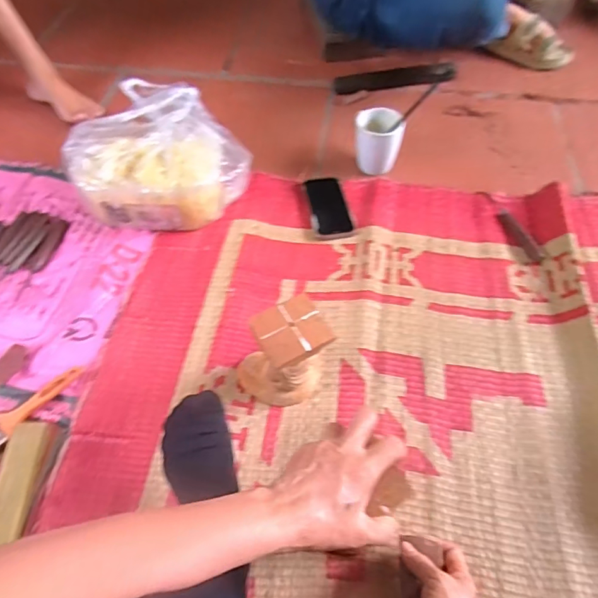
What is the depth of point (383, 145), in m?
0.850
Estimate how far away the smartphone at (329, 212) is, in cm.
87.2
